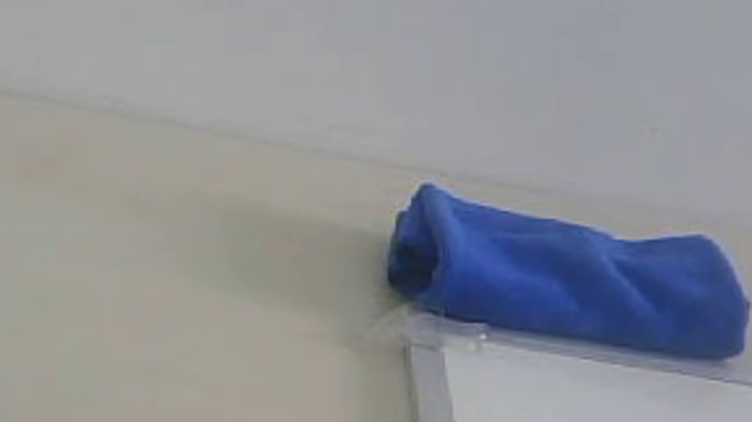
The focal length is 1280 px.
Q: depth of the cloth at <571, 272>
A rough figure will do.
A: 22 inches.
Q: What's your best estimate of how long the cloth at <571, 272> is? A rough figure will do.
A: 6 inches.
